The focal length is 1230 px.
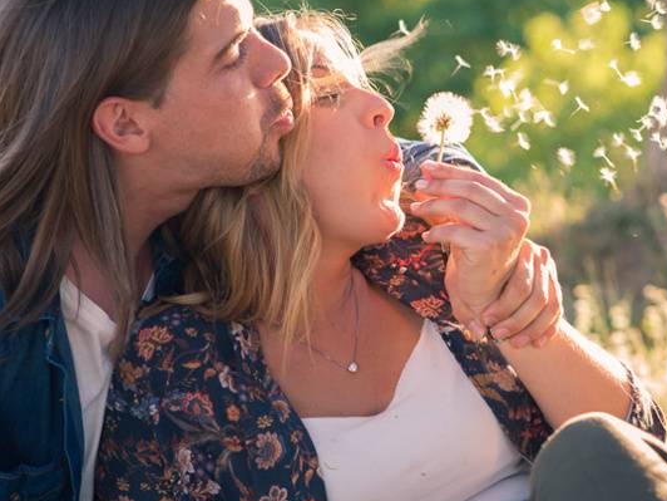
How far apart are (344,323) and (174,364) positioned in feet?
1.58

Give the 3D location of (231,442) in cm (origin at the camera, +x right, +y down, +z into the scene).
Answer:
(-22, 42, 276)

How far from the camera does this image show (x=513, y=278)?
2.66 m

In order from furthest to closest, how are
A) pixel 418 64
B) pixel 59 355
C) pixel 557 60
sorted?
pixel 418 64 > pixel 557 60 > pixel 59 355

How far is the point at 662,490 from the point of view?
86.3 inches

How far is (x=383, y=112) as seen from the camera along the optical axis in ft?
9.46

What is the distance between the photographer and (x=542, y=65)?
1282 centimetres

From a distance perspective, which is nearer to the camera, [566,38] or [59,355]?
[59,355]

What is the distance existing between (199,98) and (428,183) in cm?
58

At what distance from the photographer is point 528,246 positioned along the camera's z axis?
275 centimetres

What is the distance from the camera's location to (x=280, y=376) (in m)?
2.93

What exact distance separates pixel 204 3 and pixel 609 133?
35.8 ft

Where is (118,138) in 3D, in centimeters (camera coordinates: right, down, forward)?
(-49, -26, 286)

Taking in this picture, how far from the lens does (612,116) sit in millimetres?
13530

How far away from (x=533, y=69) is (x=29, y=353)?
12130mm

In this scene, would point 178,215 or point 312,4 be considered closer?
point 178,215

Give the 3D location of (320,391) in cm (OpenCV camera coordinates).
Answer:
(-3, 33, 293)

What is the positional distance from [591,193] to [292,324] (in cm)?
623

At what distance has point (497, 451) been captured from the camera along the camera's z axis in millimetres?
2884

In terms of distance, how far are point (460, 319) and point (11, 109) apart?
1.13 metres

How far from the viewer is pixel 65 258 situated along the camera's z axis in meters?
2.79

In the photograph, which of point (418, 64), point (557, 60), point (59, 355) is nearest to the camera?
point (59, 355)
